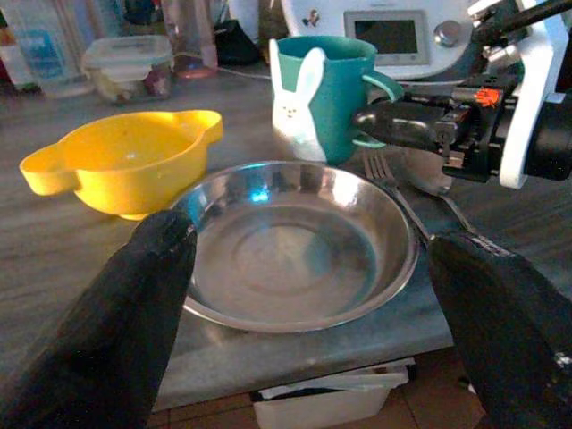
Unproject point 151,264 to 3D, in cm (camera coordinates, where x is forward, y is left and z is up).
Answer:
(7.0, 2.6, -1.0)

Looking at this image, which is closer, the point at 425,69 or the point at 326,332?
the point at 326,332

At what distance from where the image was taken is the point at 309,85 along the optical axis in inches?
9.55

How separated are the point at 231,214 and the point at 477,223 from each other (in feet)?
0.59

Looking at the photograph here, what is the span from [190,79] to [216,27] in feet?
0.38

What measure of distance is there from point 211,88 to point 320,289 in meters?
0.40

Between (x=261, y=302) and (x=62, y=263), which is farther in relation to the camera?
(x=62, y=263)

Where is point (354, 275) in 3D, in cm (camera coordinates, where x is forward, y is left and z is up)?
(22.0, -4.1, -3.9)

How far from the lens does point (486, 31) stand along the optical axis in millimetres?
163

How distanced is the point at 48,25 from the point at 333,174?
1.524ft

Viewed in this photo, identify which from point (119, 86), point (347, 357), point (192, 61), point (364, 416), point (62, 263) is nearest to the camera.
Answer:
point (347, 357)

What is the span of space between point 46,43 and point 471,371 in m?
0.60

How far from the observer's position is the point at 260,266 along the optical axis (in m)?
0.23

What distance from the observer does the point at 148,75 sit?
0.47 m

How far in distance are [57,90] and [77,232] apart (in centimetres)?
34.8

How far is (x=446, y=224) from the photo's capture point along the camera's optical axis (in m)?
0.26

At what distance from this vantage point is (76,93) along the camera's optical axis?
20.21 inches

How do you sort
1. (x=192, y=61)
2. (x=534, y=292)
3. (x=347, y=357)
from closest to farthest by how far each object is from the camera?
(x=534, y=292) → (x=347, y=357) → (x=192, y=61)

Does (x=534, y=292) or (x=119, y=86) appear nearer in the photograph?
(x=534, y=292)

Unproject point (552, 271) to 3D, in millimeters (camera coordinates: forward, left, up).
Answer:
(226, -169, -38)

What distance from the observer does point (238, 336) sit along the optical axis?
19.2 cm

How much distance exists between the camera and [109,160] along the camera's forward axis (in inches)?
11.57

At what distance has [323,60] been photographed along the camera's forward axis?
0.23m
